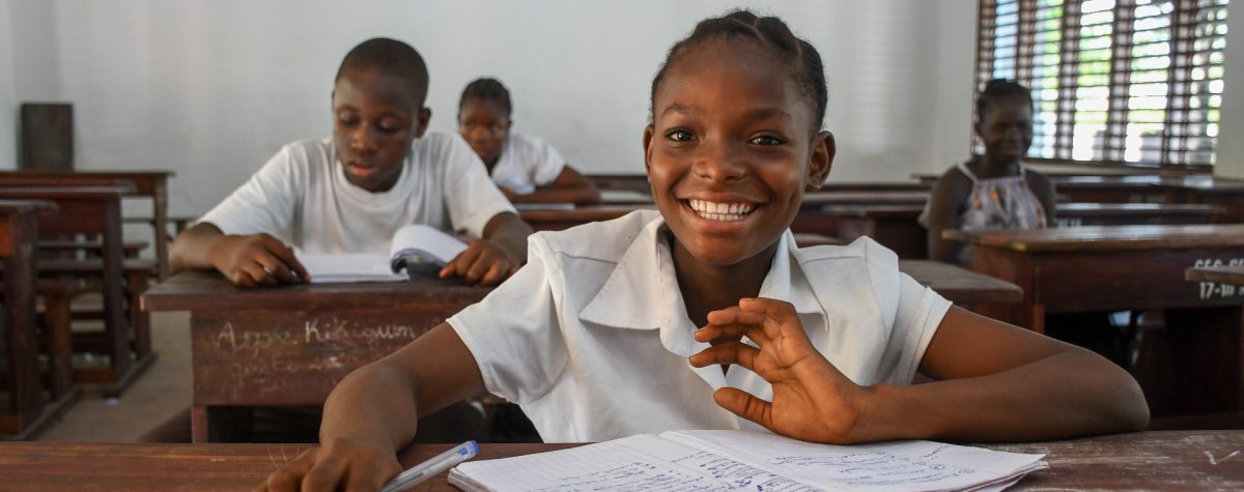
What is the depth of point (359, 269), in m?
1.79
